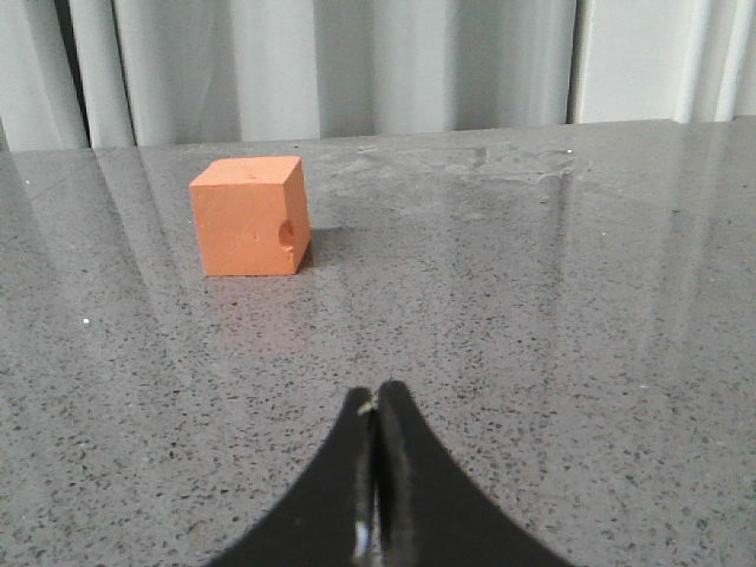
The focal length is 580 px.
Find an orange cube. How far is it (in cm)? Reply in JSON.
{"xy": [251, 215], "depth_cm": 36.0}
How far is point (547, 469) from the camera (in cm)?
21.6
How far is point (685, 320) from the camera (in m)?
0.302
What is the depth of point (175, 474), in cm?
22.3
